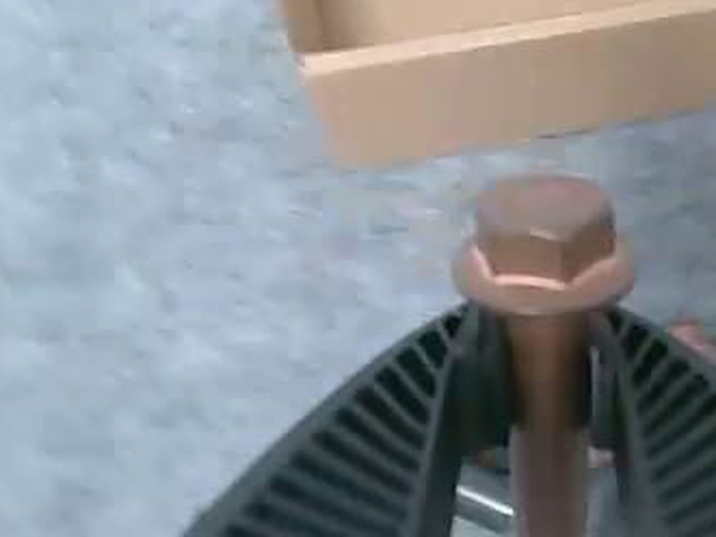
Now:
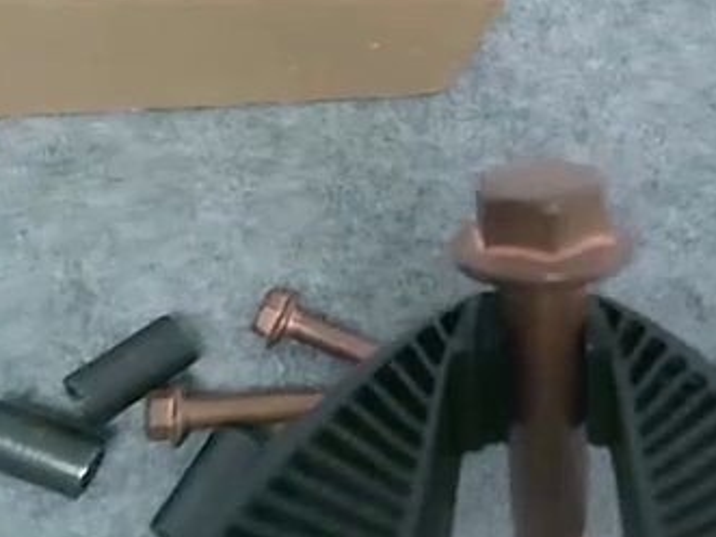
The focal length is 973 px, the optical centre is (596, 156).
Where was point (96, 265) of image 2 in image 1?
hidden
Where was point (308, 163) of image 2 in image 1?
[692, 179]
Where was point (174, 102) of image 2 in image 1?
[561, 129]
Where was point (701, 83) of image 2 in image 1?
out of view
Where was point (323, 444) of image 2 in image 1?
on the gripper
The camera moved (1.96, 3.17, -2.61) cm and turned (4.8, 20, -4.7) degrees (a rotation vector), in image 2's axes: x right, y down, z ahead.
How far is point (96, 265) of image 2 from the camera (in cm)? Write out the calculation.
Same point in image 1: hidden, so can't triangulate
Depth by eye ≈ 31.7 cm
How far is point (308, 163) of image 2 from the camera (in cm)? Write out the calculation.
Same point in image 1: (692, 179)
Lens distortion: small
With the camera's turn undone = (692, 179) rotated by (-4.8, -20, 4.7) degrees = (341, 257)
Parallax in y = 257 − 163 = 94 px
Pixels from centre = 257 − 156 = 101 px
Depth = (focal length × move down − pixels from centre × move ahead) / parallax = (973 × 3.17 − 101 × (-2.61)) / 94 = (3084.41 − (-263.61)) / 94 = 3348.02 / 94 = 35.6 cm
